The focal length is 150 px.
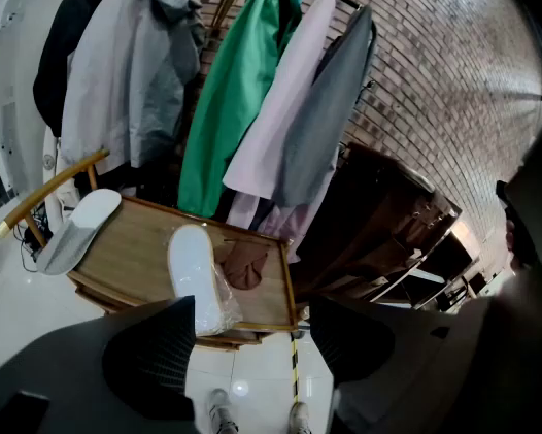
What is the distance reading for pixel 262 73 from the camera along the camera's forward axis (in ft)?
0.71

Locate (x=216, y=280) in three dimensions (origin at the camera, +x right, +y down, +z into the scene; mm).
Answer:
(-119, 144, 320)

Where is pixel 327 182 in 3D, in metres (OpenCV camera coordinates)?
(0.171, -0.103, 0.461)

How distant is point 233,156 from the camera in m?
0.31

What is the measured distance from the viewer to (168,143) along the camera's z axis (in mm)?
526

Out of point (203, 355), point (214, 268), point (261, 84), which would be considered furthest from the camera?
point (203, 355)

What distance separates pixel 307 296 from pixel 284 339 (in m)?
0.46

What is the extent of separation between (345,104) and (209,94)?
27.1 cm

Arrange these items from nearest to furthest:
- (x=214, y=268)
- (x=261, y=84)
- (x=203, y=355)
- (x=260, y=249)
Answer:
(x=261, y=84) < (x=214, y=268) < (x=260, y=249) < (x=203, y=355)

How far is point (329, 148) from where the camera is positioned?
0.30 meters

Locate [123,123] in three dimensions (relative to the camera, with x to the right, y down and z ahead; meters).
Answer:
(-0.475, -0.315, 0.331)

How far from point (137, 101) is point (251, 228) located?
23.62 inches

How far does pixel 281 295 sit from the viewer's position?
380 mm

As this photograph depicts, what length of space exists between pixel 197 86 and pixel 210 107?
487 millimetres

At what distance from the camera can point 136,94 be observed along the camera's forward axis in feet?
0.98

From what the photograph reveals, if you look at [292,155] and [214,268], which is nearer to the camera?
[292,155]

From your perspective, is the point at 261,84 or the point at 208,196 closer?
the point at 261,84

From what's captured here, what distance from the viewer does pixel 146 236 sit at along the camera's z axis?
1.107 feet

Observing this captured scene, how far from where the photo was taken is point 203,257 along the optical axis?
1.119 ft

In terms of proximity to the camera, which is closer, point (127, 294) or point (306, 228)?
point (127, 294)

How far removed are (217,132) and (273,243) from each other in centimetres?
35.5

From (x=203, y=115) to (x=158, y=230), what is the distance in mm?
319

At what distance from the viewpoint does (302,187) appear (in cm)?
33.8
